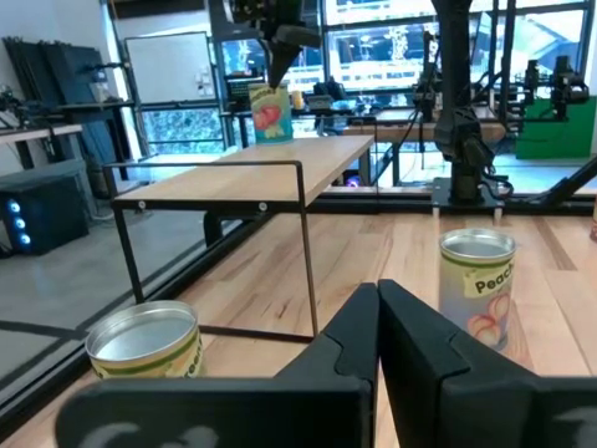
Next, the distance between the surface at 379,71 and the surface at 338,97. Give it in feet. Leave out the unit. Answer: 1.8
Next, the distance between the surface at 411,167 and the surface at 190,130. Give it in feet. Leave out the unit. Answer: 9.5
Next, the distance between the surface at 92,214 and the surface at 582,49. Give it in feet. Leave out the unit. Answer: 16.6
